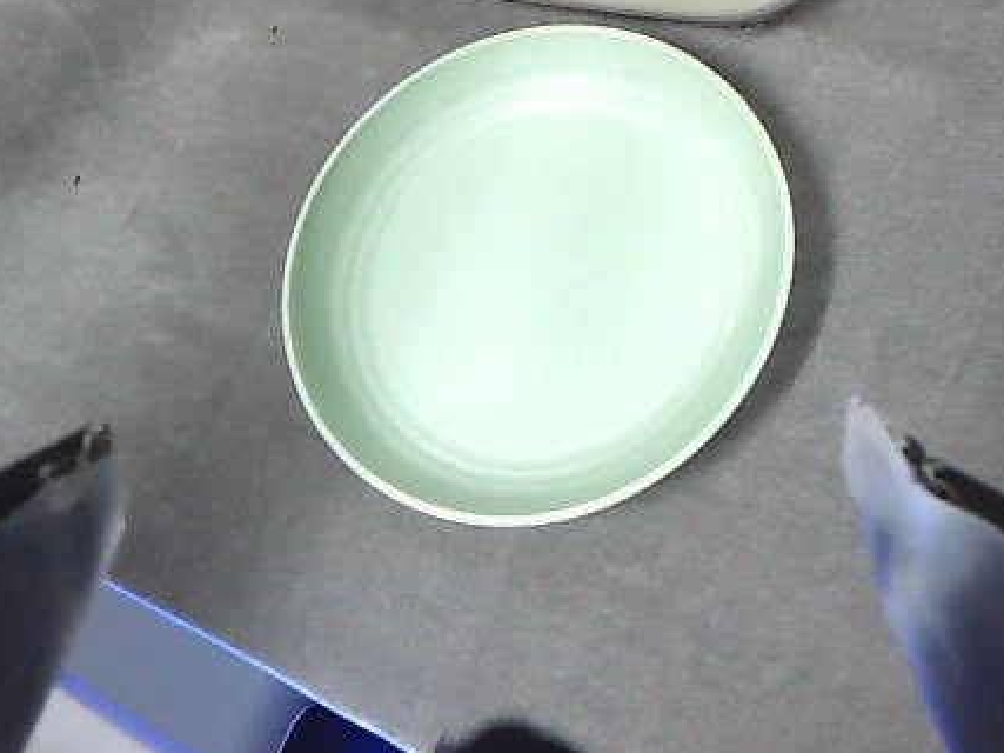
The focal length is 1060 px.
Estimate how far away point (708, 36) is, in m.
0.428
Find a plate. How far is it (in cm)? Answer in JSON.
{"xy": [539, 278], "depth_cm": 40.8}
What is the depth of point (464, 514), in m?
0.364
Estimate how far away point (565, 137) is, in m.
0.428
